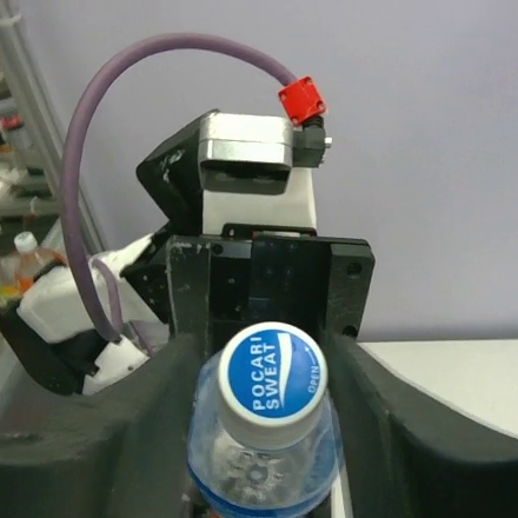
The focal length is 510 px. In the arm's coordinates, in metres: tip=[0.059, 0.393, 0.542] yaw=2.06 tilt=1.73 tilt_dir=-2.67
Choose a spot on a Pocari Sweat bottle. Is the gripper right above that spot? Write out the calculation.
Pocari Sweat bottle: at (263, 430)
Going straight down, the gripper lands at: (261, 344)
Gap right in the picture: about -0.001 m
Gap up in the picture: about -0.020 m
Picture right, in the arm's axes = (cos(yaw), sin(yaw)) = (cos(2.06), sin(2.06)) = (-0.470, 0.883)
Picture up, in the arm's axes = (-sin(yaw), cos(yaw)) = (-0.883, -0.470)
Move = gap right * picture right + gap up * picture up = -0.001 * (-0.470, 0.883) + (-0.020) * (-0.883, -0.470) = (0.018, 0.009) m
Goal = tip + move = (0.059, 0.393) + (0.018, 0.009) = (0.077, 0.402) m
Length of the move = sqrt(0.018^2 + 0.009^2) = 0.02012 m
Lined up (within 0.02 m)? 0.02012 >= 0.02, so no
